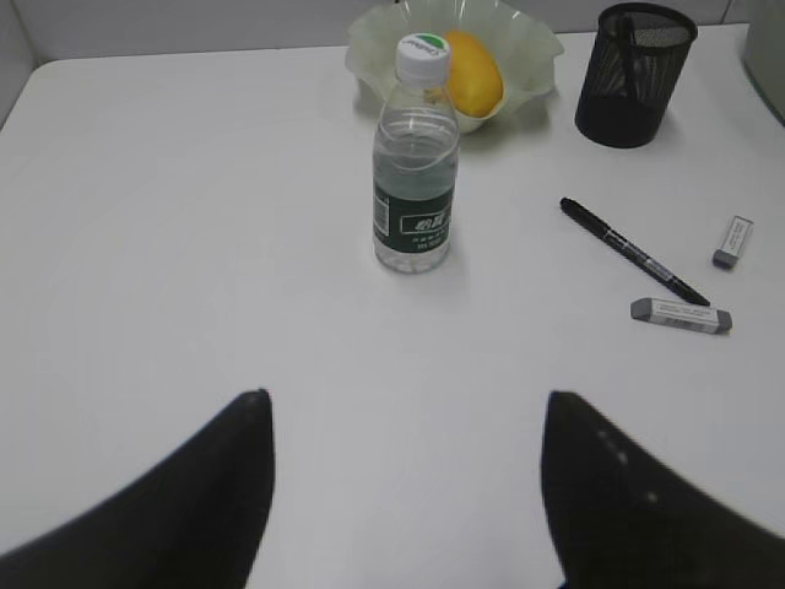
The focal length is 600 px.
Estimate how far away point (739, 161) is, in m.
0.557
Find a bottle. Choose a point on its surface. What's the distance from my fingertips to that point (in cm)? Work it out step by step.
Where the fingertips would meet: at (406, 450), depth ≈ 12.0 cm
Bottle: at (417, 160), depth ≈ 38.3 cm
Ahead = object depth − fingertip depth = 38.3 − 12.0 = 26.3 cm
Right of the fingertips ≈ 1.3 cm
Down from the fingertips ≈ -10.7 cm
Total distance = √(ahead² + right² + down²) = √(26.3² + 1.3² + (-10.7)²) = 28.4 cm
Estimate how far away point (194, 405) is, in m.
0.388
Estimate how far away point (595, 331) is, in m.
0.430
